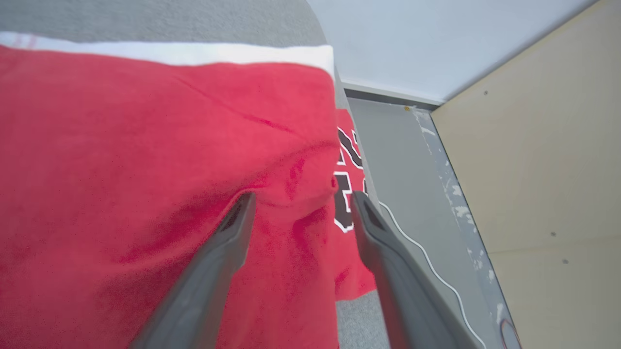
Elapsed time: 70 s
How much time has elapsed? 70 seconds
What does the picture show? A gripper's two dark fingers reach over red fabric with a white edge, on a grey surface above a grey floor.
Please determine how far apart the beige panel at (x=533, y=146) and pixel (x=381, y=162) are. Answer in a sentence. The segment joining the beige panel at (x=533, y=146) and pixel (x=381, y=162) has a length of 440 millimetres.
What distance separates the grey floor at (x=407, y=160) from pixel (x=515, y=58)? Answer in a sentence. The Euclidean distance from the grey floor at (x=407, y=160) to pixel (x=515, y=58) measures 437 millimetres.
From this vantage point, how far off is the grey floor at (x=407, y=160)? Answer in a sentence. The picture puts the grey floor at (x=407, y=160) at a depth of 784 millimetres.
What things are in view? Red fabric with a white edge, red fabric with black and white lettering, two gripper fingers, a grey surface, a white cable, a beige panel and a grey floor.
